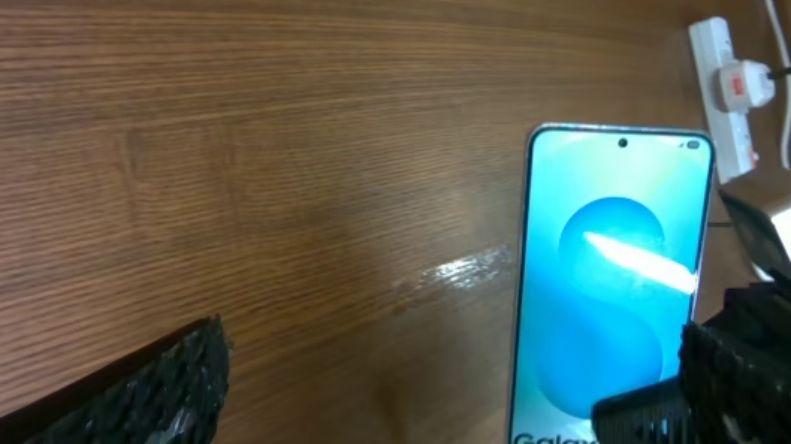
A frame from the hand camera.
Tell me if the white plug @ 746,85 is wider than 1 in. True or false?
True

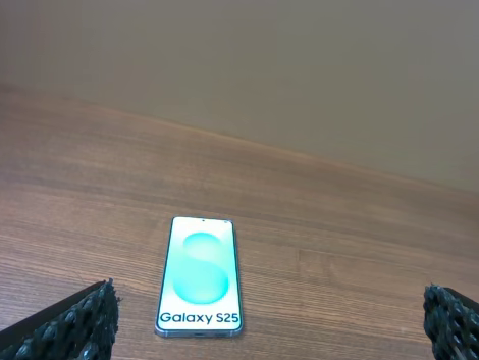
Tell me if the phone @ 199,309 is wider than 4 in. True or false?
False

